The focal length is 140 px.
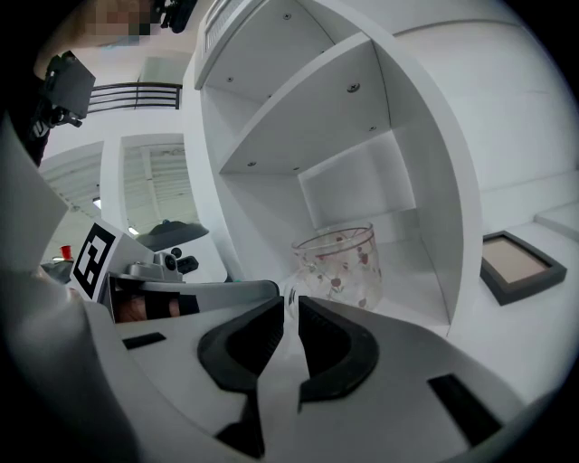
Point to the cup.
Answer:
(336, 263)

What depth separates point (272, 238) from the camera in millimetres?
275

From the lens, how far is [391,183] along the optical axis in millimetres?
251

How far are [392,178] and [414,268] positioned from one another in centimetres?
19.5

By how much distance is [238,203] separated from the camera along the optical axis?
0.754ft

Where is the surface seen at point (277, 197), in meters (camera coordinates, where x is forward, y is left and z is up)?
(0.303, 0.032, 0.078)

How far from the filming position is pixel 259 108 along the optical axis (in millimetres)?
297

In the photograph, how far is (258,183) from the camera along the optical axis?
0.881ft

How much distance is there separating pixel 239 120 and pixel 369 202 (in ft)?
1.171

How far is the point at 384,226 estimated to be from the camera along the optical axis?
27.1cm

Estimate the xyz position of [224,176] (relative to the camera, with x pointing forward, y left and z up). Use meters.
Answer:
(0.216, 0.116, 0.096)

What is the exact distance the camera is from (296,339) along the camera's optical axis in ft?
0.451

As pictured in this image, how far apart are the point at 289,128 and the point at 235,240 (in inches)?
7.43

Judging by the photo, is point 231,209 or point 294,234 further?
point 294,234

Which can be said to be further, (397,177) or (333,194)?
(333,194)

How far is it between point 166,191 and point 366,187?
161.53 inches

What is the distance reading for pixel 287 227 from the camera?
0.311 m

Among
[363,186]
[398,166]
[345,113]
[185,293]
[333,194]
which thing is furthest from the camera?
[333,194]
